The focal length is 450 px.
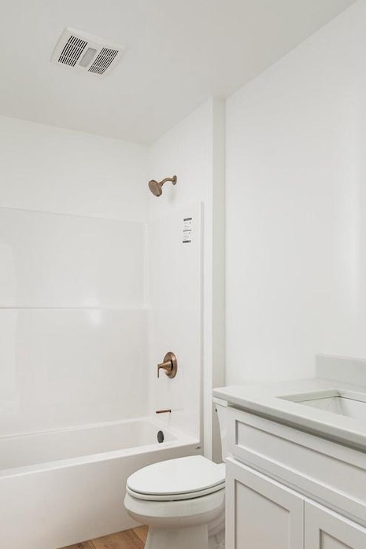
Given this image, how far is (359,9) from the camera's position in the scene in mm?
1888

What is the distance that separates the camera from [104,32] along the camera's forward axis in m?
2.13

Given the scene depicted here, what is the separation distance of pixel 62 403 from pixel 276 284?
1699 millimetres

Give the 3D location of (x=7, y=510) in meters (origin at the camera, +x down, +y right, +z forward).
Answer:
(1.18, -0.88, 2.16)

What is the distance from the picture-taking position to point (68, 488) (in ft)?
7.59

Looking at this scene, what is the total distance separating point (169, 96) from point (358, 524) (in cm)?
242

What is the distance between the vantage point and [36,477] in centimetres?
225

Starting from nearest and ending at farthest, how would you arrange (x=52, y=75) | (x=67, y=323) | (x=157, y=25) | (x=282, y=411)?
1. (x=282, y=411)
2. (x=157, y=25)
3. (x=52, y=75)
4. (x=67, y=323)

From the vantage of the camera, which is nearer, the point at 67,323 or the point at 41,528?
the point at 41,528

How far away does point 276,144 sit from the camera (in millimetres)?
2330

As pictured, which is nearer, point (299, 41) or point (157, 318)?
point (299, 41)

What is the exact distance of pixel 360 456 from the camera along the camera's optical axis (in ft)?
3.55

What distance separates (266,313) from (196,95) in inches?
54.0

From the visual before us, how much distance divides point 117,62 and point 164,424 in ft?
7.31

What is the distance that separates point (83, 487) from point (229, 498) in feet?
3.61

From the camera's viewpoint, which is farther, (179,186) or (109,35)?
(179,186)

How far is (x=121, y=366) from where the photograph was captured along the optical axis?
3240mm

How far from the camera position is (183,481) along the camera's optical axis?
1933mm

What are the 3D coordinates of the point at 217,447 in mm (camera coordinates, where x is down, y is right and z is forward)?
(1034, 206, 2585)

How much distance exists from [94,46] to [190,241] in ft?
3.89

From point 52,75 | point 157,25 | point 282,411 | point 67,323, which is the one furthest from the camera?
point 67,323

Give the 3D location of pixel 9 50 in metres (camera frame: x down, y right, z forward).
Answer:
(-1.08, -0.84, 2.26)

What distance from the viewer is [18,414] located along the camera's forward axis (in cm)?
284
